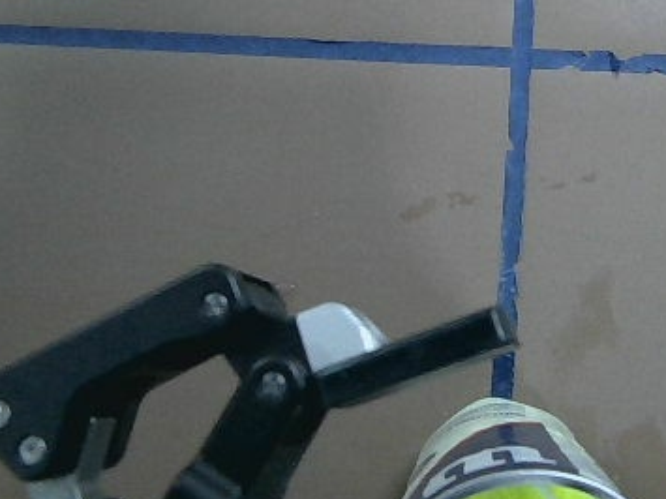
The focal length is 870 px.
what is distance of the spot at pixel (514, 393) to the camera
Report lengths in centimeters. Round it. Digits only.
41
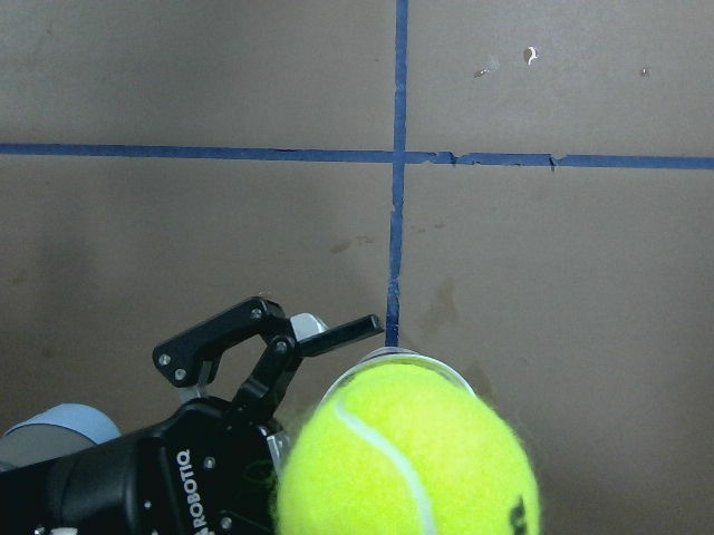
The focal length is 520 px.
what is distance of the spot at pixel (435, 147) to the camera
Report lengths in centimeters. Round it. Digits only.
44
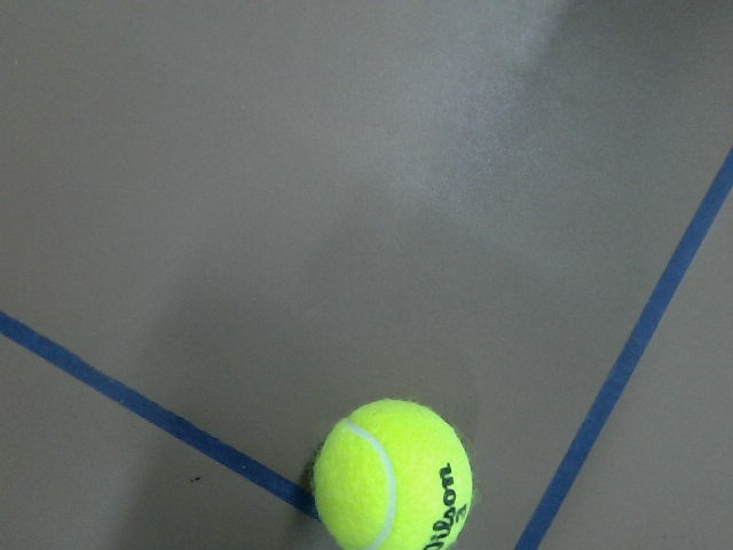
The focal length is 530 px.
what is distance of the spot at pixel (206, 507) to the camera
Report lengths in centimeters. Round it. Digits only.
26
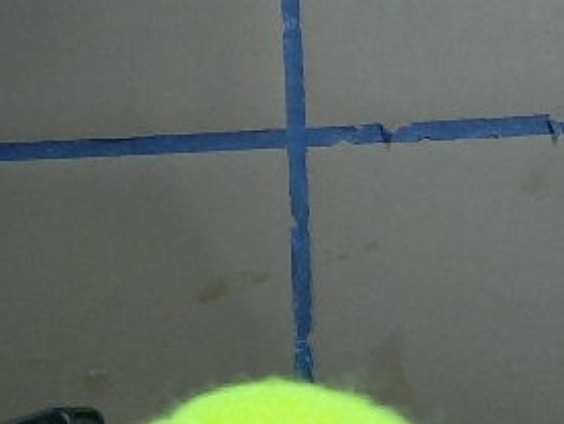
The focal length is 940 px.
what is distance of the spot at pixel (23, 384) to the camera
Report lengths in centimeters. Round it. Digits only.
50
